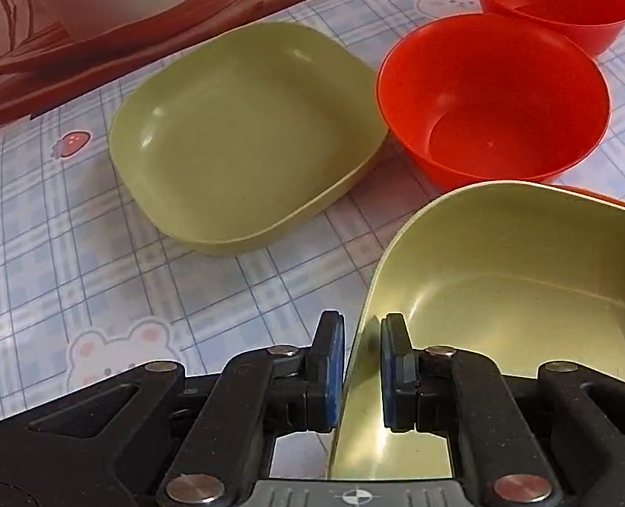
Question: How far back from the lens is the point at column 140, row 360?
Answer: It's roughly 257 millimeters from the lens.

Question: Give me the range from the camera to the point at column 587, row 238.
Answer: I'd say 156 millimeters.

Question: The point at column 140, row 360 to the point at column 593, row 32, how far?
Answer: Estimated: 291 millimeters.

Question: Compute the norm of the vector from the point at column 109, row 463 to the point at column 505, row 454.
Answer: About 53 millimeters apart.

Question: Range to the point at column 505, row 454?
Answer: Maybe 67 millimeters.

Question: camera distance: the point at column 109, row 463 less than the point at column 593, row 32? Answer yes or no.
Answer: Yes

